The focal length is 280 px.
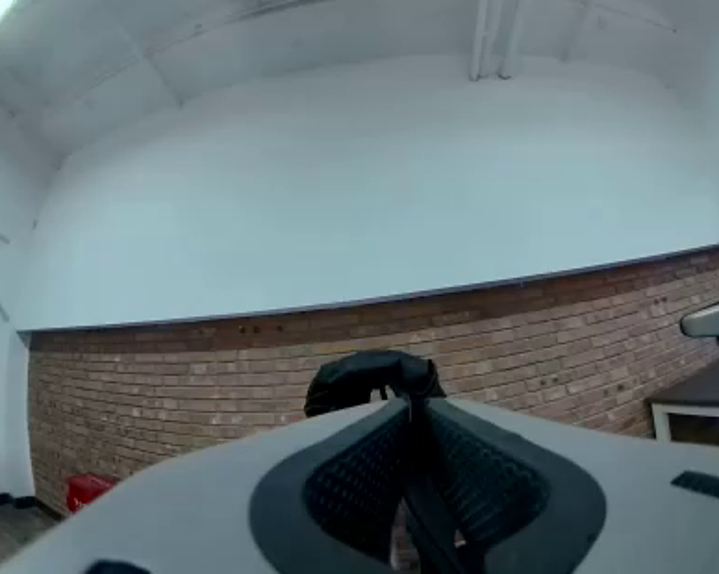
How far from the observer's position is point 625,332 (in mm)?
970

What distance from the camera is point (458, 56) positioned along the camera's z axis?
146.5 centimetres

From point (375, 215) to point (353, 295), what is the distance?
0.378m

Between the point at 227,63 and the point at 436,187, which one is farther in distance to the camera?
the point at 227,63

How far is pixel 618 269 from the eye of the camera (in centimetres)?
105.4

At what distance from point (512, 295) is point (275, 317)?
3.620 feet

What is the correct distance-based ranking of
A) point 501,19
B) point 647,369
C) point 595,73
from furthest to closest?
point 595,73 > point 501,19 > point 647,369

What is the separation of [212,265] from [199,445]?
0.866m

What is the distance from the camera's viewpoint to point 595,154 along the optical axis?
1124 mm

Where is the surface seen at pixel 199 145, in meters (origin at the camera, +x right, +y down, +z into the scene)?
(-1.049, -0.872, 1.580)

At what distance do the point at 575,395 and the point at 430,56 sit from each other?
219.4cm

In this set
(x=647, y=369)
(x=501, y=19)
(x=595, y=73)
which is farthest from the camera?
(x=595, y=73)

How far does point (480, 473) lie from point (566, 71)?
2.469m

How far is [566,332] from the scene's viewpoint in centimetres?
104.2

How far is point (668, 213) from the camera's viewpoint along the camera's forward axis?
95.9cm

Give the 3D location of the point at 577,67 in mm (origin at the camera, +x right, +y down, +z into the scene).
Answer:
(1558, -1645, 1317)

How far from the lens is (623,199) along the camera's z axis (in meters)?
1.034

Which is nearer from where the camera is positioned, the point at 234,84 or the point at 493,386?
the point at 493,386

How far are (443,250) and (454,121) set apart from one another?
31.25 inches

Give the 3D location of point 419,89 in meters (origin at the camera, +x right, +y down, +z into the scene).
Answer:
(0.325, -1.187, 1.416)

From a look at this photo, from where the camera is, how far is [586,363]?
0.984 meters

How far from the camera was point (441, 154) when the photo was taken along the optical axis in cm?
126.8
